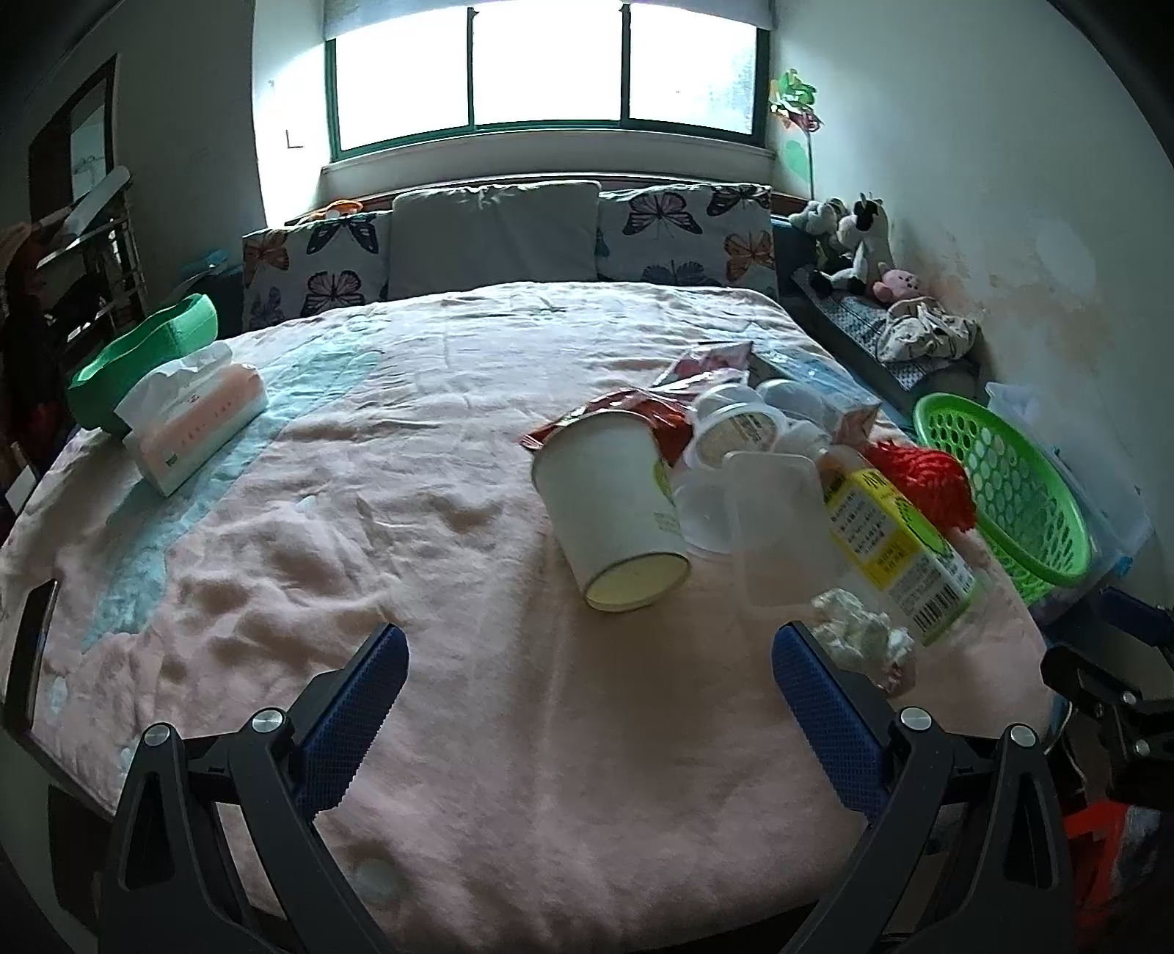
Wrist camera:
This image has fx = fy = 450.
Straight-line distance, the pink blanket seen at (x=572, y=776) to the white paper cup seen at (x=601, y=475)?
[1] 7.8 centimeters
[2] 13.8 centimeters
[2]
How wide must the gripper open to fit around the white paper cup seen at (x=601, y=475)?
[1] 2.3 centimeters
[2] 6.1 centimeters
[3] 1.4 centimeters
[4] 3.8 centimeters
[2]
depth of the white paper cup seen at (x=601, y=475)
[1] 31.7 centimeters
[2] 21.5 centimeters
[2]
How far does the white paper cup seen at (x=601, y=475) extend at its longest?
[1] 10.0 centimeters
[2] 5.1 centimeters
[1]
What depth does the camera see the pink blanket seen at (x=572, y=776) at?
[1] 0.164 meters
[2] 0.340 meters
[1]
